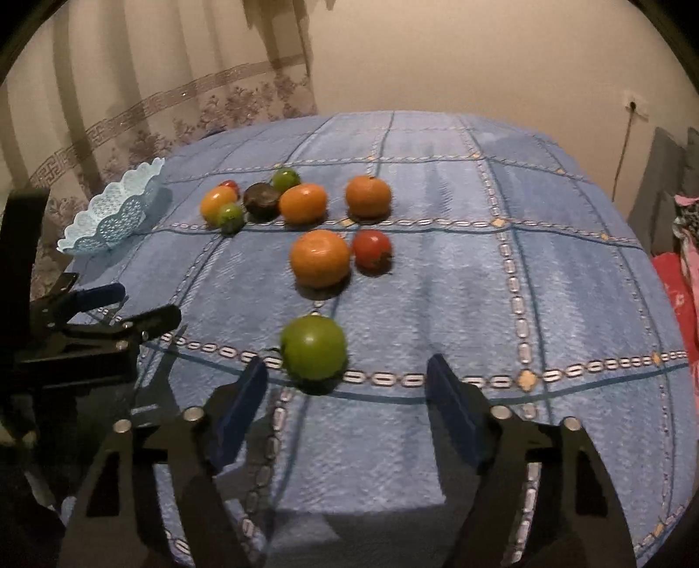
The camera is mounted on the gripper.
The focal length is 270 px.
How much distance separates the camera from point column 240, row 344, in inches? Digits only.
6.2
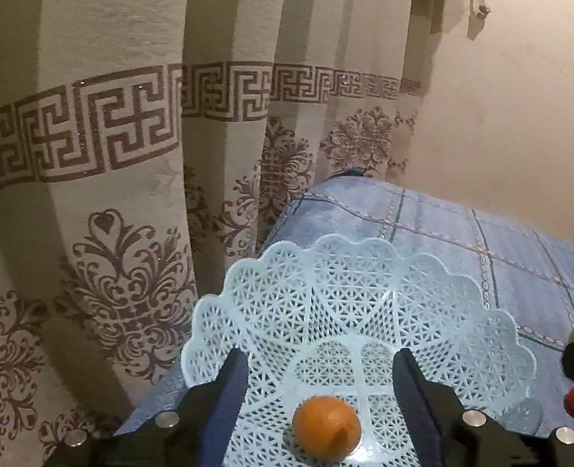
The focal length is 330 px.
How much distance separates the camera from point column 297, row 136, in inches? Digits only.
16.1
